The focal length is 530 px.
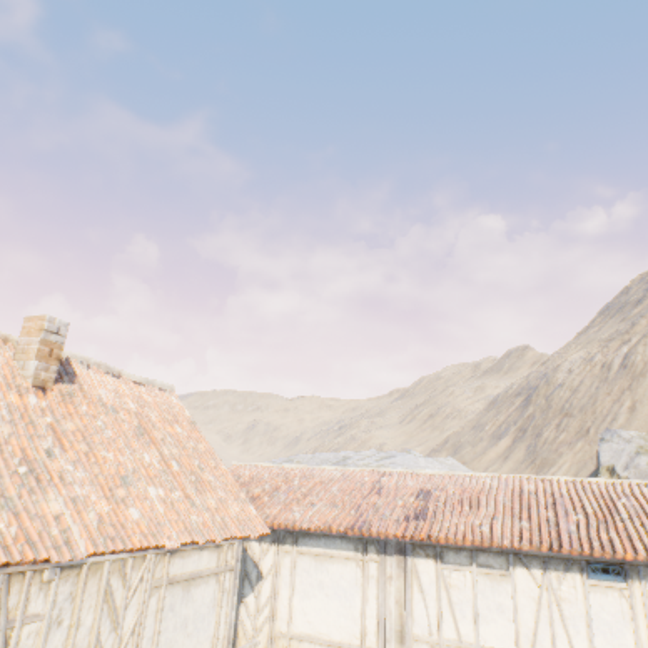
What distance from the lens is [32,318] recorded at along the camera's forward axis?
9.19 meters

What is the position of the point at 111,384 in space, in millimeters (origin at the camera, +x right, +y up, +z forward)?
(-4372, -1182, 11081)

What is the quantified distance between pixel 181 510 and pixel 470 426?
237ft

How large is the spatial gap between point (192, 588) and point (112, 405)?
3558mm

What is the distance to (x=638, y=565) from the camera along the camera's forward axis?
1147 cm

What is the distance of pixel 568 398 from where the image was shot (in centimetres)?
5867

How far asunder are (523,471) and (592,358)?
64.4 feet

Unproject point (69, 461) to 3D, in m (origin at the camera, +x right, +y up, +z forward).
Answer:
(-3.75, -1.97, 8.06)

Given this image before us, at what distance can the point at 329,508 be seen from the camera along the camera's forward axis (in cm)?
1414

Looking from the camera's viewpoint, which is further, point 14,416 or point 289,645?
point 289,645

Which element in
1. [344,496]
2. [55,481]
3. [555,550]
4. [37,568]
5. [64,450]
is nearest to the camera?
[37,568]

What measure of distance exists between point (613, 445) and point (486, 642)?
14.7 metres

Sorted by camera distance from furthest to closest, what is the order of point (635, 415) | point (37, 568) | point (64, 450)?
point (635, 415) → point (64, 450) → point (37, 568)

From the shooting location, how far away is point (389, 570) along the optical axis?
1315 centimetres

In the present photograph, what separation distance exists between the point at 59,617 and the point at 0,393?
10.6ft

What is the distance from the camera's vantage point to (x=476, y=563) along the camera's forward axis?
12.5 m

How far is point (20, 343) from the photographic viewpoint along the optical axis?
909 centimetres

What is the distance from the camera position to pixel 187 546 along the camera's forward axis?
9.22 meters

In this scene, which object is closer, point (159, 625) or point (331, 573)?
point (159, 625)

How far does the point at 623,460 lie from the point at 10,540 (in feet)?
73.6

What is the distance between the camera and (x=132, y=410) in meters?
11.1

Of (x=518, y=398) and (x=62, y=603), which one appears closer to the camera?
(x=62, y=603)

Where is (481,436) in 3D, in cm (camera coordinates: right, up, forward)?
(1936, -1341, 6825)
